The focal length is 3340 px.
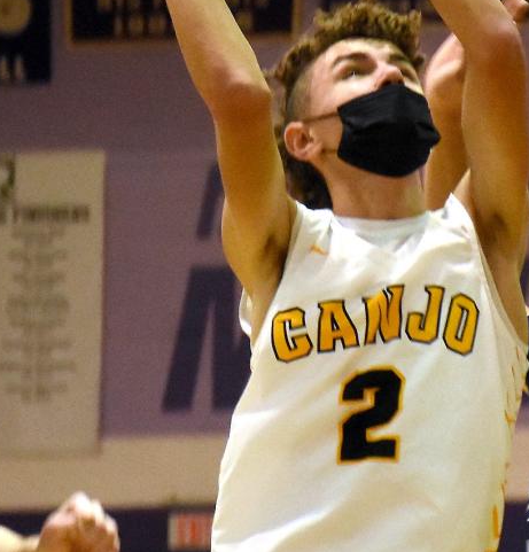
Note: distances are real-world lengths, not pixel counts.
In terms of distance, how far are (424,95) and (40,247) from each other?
9544 millimetres

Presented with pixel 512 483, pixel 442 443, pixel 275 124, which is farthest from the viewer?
pixel 512 483

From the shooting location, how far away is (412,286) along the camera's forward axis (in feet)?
18.2

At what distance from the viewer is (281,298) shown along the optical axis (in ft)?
18.4

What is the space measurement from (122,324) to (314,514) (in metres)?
10.1

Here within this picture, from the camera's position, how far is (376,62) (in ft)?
20.0

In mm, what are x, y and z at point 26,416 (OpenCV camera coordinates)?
(-1089, 642, 15283)

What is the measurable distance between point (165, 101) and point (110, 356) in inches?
49.8

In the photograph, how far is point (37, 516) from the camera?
15.0m

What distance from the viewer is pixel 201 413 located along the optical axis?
15078 millimetres

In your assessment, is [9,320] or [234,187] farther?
[9,320]

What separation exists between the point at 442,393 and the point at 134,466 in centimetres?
967

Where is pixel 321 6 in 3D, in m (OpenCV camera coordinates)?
(0.27, -1.25, 15.50)

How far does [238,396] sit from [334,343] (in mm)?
9313

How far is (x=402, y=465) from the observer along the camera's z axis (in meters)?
5.33

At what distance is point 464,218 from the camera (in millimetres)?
5838

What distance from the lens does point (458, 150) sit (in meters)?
6.51

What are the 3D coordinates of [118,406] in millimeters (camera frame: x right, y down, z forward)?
(-666, 597, 15231)

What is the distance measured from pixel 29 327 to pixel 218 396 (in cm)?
99

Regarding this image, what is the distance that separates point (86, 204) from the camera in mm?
15549

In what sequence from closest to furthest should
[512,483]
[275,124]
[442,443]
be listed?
1. [442,443]
2. [275,124]
3. [512,483]
